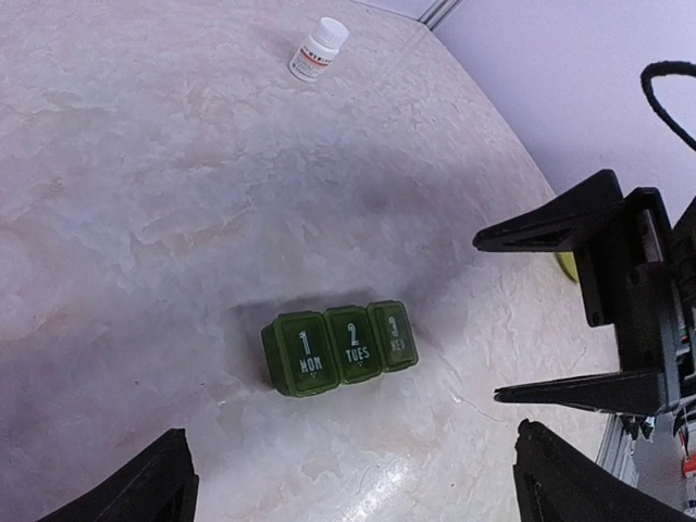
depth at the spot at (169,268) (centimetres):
18.6
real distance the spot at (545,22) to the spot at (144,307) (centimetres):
78.6
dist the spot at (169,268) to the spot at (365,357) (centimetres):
11.4
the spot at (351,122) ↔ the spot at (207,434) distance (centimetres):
28.4
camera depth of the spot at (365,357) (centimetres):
20.0
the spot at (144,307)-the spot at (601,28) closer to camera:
spot at (144,307)
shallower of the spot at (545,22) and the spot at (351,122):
spot at (351,122)
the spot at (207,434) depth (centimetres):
15.9
